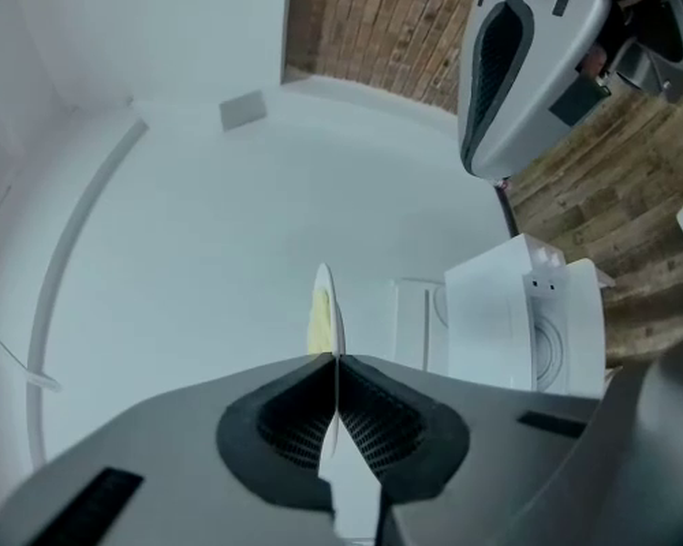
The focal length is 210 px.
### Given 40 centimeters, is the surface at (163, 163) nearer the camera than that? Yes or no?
No.

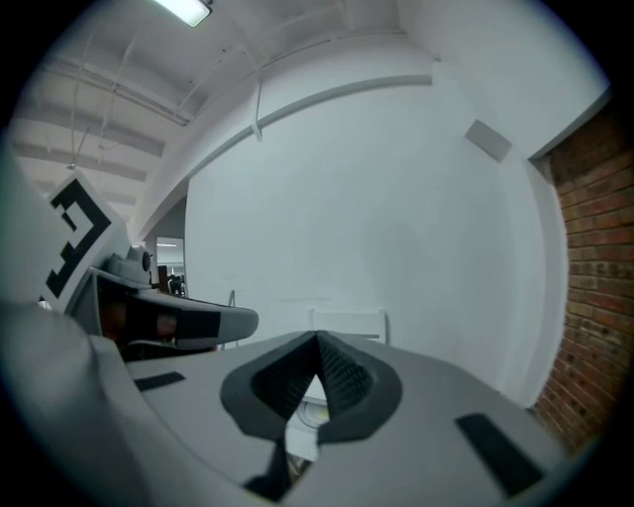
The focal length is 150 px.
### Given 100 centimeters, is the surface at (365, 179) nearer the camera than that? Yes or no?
Yes.

